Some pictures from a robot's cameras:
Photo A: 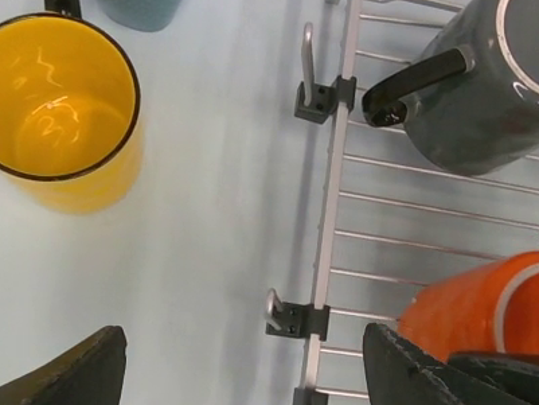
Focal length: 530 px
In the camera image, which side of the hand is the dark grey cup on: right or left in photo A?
right
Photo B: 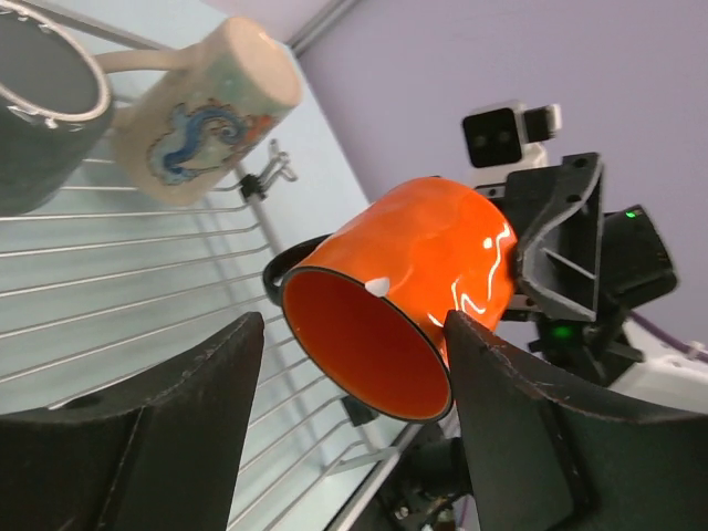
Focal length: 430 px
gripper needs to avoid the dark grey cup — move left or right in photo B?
right
